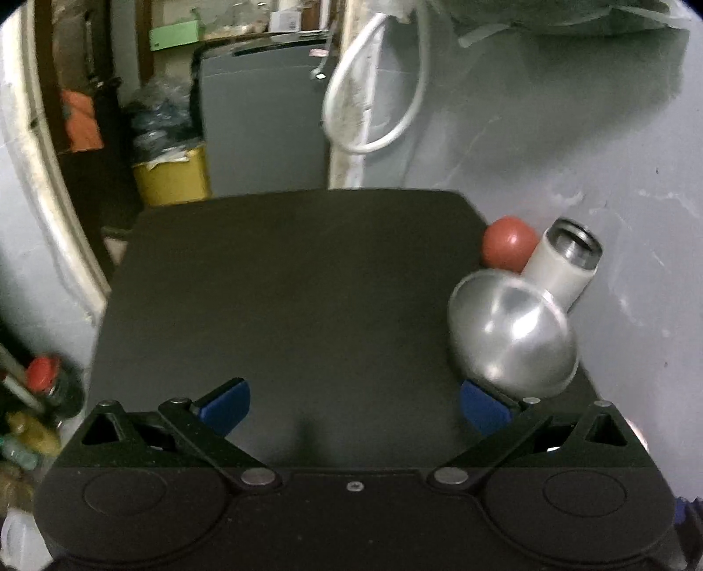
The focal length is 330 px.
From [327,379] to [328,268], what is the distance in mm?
126

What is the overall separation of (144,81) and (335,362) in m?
1.845

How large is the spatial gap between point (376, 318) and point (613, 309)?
0.236 meters

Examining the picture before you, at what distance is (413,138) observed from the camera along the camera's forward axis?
1.983 ft

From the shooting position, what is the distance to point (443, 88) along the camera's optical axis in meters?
0.458

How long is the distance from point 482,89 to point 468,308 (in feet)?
1.101

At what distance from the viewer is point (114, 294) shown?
277 mm

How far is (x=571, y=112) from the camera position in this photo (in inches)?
9.65

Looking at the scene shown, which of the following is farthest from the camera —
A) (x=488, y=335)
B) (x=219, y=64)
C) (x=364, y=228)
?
(x=219, y=64)

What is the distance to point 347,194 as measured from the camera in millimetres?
433

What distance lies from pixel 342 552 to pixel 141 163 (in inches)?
63.21

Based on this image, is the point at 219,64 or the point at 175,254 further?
the point at 219,64

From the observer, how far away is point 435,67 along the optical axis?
1.513ft

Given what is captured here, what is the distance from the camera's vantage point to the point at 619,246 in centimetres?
23.1

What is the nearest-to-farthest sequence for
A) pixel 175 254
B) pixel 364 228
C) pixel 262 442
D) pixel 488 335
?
pixel 262 442, pixel 488 335, pixel 175 254, pixel 364 228

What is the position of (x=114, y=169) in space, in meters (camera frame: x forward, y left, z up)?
(1.021, 1.014, 0.556)

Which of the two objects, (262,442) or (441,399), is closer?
(262,442)

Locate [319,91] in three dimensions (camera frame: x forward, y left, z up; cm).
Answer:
(79.5, 10.5, 60.0)

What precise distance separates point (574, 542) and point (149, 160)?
5.329 ft

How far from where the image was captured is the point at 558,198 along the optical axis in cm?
29.7

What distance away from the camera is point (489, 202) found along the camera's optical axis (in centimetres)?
42.1

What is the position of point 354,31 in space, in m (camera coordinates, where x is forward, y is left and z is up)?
(0.456, 0.002, 0.499)

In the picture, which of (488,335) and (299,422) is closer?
(299,422)
